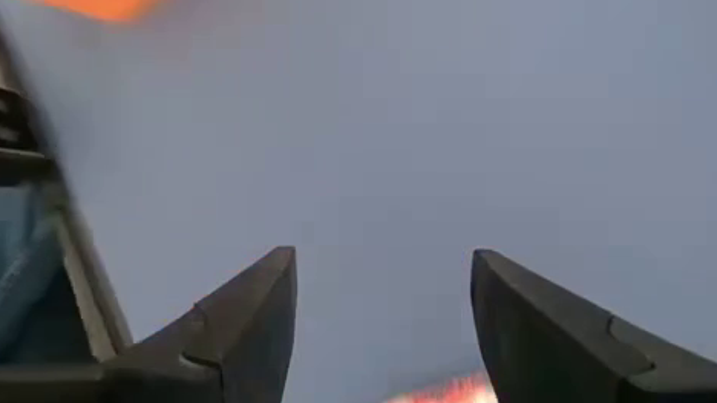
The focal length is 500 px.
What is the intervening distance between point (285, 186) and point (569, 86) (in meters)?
0.126

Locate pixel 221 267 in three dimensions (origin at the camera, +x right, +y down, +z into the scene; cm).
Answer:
(-6.4, 3.1, 23.2)

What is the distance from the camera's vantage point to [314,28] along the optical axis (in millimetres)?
228

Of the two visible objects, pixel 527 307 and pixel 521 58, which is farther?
pixel 521 58

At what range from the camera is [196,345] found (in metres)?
0.062

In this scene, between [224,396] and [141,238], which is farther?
[141,238]

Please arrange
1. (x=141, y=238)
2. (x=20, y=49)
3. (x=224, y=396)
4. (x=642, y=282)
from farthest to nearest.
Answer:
(x=20, y=49) > (x=141, y=238) > (x=642, y=282) > (x=224, y=396)

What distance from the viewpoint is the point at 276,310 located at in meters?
0.083

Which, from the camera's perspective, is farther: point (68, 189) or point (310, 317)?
point (68, 189)

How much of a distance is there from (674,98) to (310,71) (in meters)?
0.148

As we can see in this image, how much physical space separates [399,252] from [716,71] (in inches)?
5.41

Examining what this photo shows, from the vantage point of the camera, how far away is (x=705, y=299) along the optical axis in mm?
182

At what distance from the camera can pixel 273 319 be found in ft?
0.266

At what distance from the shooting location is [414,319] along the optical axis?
0.207 metres

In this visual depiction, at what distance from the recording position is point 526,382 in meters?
0.083

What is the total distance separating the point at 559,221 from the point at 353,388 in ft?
0.356

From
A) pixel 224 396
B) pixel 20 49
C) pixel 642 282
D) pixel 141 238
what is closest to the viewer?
pixel 224 396

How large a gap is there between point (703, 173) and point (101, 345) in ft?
0.904

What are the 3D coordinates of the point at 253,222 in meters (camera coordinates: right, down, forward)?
(-0.049, 0.010, 0.229)

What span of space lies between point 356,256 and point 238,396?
15.1 centimetres

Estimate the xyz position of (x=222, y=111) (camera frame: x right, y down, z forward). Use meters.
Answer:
(-0.066, -0.044, 0.237)

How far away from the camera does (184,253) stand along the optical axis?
0.778 feet

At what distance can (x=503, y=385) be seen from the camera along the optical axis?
92mm
